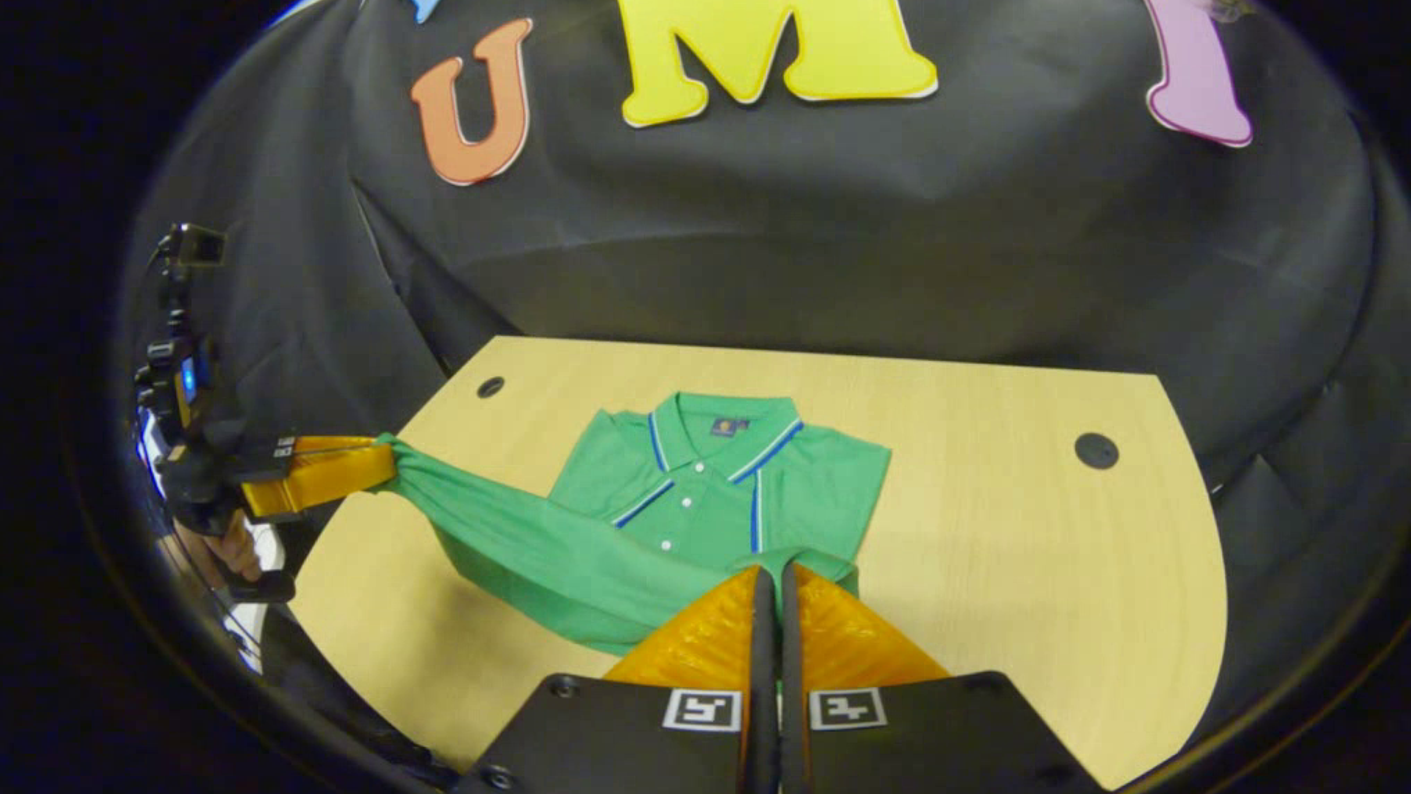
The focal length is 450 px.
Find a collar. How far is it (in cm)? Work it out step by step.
Location: (772, 415)
Opposite edges: (651, 434), (786, 442)
Span in the image = √((786 - 651)² + (442 - 434)²) = 135 px
Real span ≈ 15.7 cm
Distance from the camera = focal length · real span / span in the image = 450 · 15.7 / 135 = 52.3 cm
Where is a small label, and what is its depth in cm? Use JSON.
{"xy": [845, 710], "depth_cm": 5.8}
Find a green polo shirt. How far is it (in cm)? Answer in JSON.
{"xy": [709, 487], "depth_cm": 43.6}
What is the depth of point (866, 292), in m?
0.514
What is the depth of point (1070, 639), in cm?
23.9
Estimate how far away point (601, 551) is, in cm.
17.6
